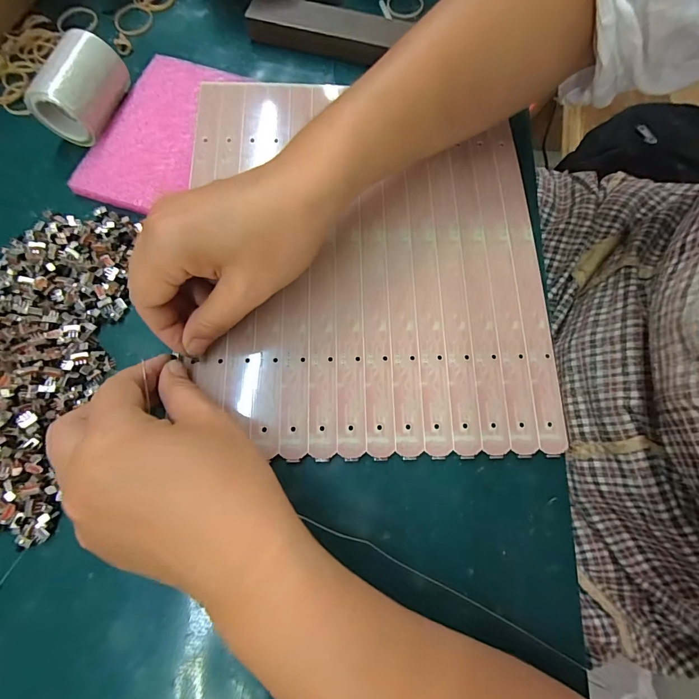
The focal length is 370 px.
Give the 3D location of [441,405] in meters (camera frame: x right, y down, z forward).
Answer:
(0.056, 0.034, 0.228)

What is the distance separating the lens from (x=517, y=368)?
0.23m

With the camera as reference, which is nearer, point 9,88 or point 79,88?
point 79,88

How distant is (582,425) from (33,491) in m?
0.37

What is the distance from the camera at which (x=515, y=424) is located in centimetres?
22.6

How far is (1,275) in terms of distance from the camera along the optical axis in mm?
246

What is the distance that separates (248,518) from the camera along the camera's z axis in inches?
5.86

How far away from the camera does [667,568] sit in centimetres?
28.0

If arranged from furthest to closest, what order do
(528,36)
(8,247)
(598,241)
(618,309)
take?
(598,241) → (618,309) → (8,247) → (528,36)

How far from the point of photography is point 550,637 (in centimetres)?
19.8

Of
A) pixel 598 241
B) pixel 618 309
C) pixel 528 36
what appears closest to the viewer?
pixel 528 36

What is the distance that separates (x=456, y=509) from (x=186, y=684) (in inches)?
6.58

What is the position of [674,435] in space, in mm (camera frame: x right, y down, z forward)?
(181, 48, 208)

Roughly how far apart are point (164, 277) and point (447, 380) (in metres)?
0.17

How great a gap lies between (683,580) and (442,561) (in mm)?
214

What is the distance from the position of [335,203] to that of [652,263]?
0.885 ft

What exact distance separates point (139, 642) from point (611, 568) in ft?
1.11

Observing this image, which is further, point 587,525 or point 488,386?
point 587,525

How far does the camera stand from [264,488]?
6.46 inches

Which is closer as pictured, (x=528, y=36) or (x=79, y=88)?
(x=528, y=36)

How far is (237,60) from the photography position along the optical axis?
321 mm

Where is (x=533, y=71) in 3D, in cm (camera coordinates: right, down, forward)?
(11.0, -16.6, 22.3)

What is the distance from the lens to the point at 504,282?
0.25 meters
